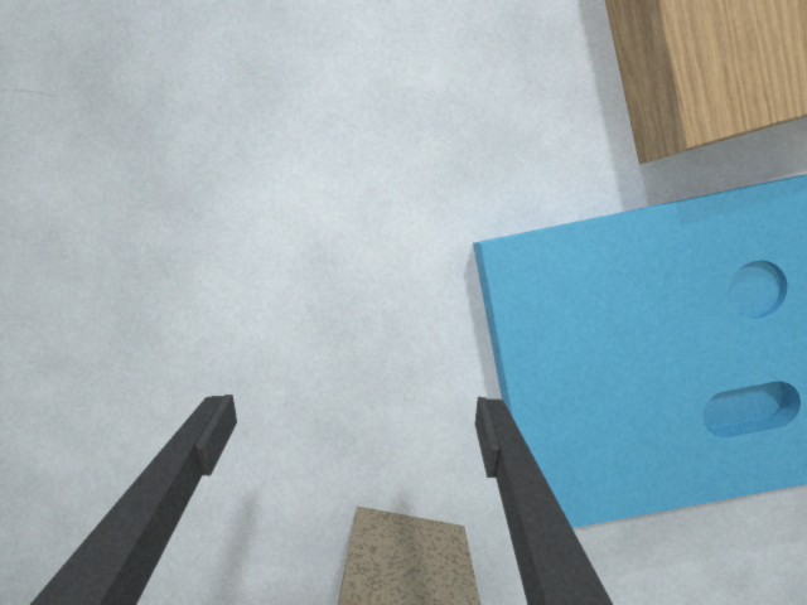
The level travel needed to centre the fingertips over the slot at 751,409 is 6.5 inches.
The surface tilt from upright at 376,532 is 0 deg.
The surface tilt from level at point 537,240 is 0 deg.
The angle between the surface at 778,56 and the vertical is 90 deg.
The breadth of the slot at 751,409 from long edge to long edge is 0.8 inches.
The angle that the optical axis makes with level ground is 82 deg.
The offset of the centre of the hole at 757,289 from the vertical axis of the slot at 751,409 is 2.1 inches.
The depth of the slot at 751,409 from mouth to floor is 0.4 inches.
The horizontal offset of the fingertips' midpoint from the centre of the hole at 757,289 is 6.3 inches.
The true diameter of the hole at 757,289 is 1.0 inches.
